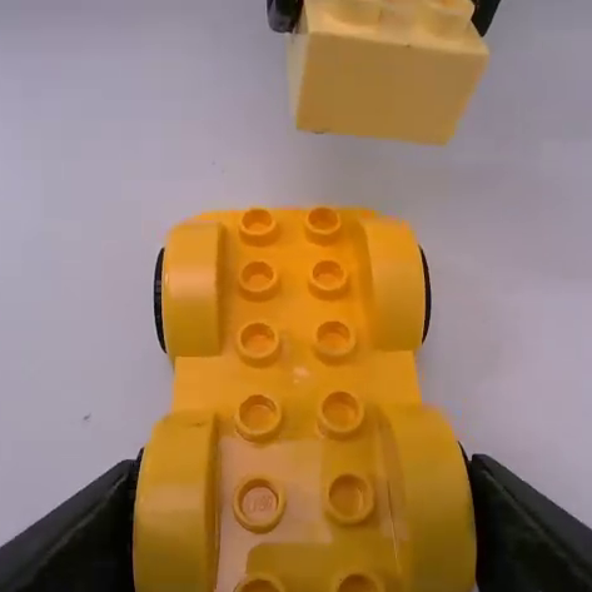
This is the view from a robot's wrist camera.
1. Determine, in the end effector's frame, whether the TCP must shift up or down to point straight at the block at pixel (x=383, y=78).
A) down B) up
B)
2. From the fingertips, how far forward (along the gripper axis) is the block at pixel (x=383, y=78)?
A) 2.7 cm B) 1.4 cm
A)
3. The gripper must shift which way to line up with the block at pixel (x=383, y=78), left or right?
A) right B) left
A)
